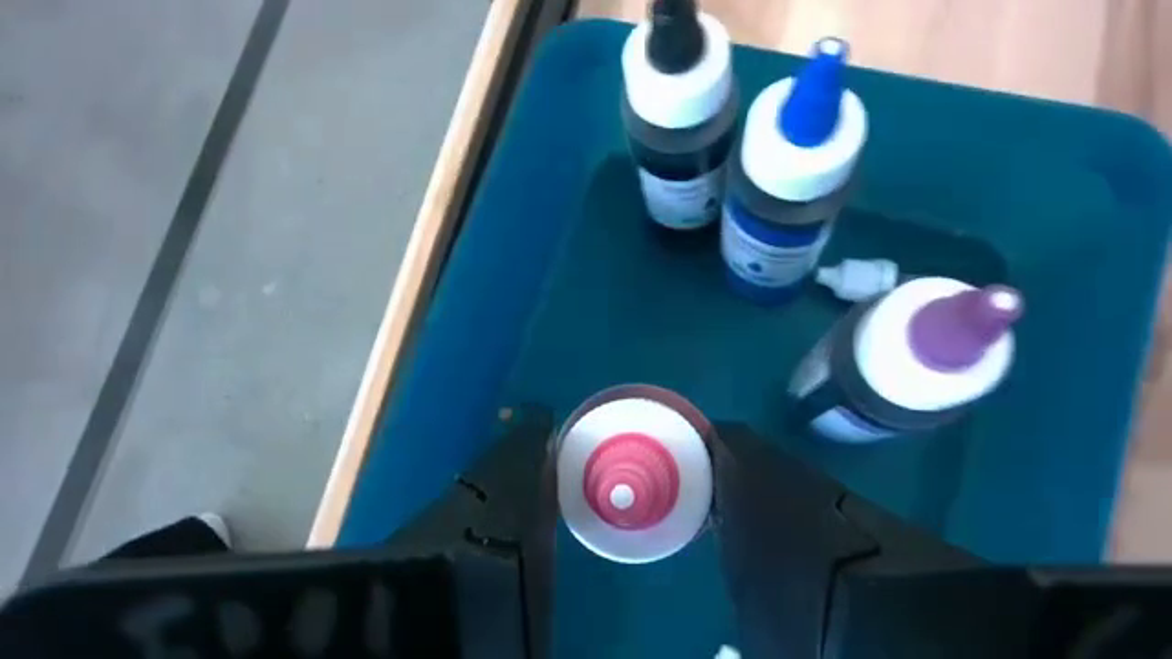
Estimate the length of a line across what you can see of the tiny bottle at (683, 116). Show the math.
Real size ≈ 3.2 cm
Endpoints: (623, 116), (735, 116)
Apparent size = 735 − 623 = 112 px
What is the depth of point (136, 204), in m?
1.389
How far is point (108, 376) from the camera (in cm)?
129.4
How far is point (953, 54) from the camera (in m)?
0.245
